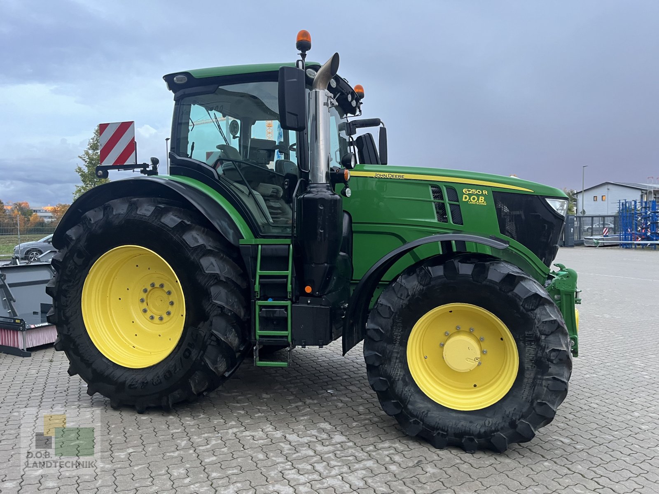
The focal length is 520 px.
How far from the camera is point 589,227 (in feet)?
97.1

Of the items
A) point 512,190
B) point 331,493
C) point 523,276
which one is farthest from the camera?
point 512,190

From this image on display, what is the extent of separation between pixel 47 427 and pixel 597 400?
172 inches

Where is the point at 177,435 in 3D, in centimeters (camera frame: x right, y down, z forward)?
(-106, 131, 360)

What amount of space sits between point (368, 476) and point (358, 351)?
2916mm

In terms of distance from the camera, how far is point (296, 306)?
3809mm

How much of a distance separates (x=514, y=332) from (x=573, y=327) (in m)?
0.80

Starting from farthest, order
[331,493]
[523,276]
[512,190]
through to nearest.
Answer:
1. [512,190]
2. [523,276]
3. [331,493]

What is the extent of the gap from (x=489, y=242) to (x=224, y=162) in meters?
2.20

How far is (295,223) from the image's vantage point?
12.8ft

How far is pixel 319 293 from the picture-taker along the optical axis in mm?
3834

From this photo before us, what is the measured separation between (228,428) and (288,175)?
1941 mm

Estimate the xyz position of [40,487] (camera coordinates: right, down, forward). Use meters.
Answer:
(-1.62, 1.35, 2.89)

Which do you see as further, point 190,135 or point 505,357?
point 190,135

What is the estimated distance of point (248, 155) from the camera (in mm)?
4195

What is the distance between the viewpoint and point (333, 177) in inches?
152

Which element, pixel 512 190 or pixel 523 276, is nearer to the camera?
pixel 523 276

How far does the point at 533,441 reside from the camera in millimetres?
3516

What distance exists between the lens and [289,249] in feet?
12.8

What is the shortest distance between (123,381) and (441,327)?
2.47 meters

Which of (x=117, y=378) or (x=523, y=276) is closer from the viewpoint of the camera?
(x=523, y=276)

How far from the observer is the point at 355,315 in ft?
12.5

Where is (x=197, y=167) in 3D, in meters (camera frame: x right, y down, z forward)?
(-1.11, -0.66, 4.32)
